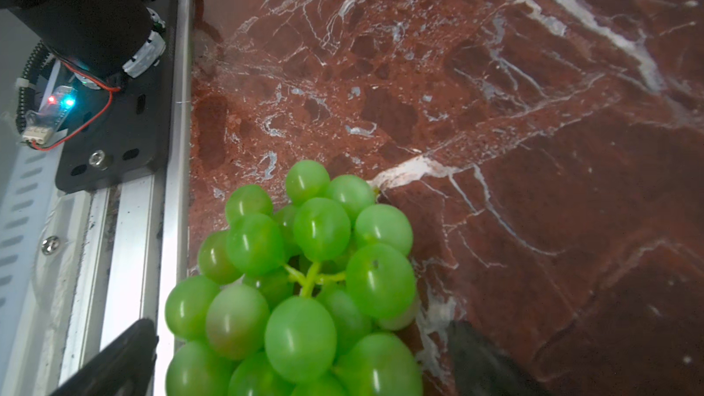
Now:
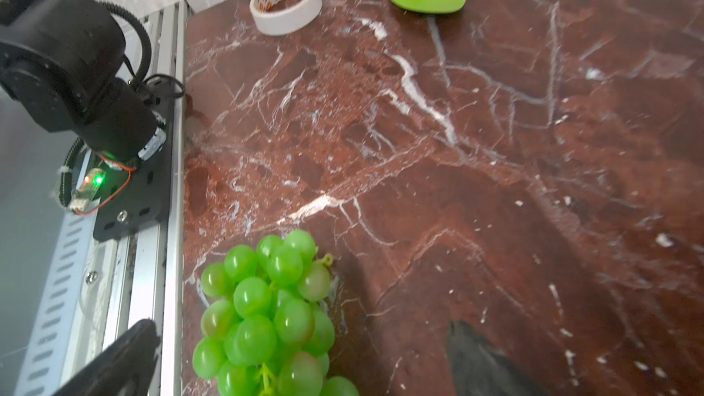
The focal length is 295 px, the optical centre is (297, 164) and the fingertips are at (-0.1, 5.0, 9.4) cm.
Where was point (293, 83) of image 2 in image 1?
out of view
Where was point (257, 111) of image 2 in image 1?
[302, 20]
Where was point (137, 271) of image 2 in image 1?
[119, 243]
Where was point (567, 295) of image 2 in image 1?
out of view
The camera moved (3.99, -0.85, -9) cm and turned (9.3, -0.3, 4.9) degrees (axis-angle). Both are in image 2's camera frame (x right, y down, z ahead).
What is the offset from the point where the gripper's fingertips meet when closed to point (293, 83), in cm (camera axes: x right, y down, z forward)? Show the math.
In image 1: out of view, so can't triangulate
Depth: about 31.6 cm
Right of the camera: about -0.5 cm
Down from the camera: about -8.1 cm
Offset = (right, down, depth) - fingertips = (-0.5, -8.1, 31.6) - (-0.1, 5.0, 9.4) = (-0.4, -13.1, 22.2) cm
Between the fingers? no
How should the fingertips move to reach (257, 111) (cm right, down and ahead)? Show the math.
In image 1: (302, 20)
Lens distortion: small
With the camera's turn undone = (302, 20) rotated by (-9.3, 0.3, -4.9) degrees = (294, 75)
Disparity in x = 294 - 257 = 37 px
Pixels from centre = 294 - 297 = -3 px
Depth = (focal length * move right - pixels from centre * move ahead) / disparity = (295 * 3.99 - (-3) * (-9)) / 37 = (1177.05 - 27) / 37 = 1150.05 / 37 = 31.1 cm
Right of the camera: about -4.2 cm
Down from the camera: about -5.2 cm
Offset = (right, down, depth) - fingertips = (-4.2, -5.2, 31.1) - (-0.1, 5.0, 9.4) = (-4.1, -10.2, 21.7) cm
Between the fingers? no
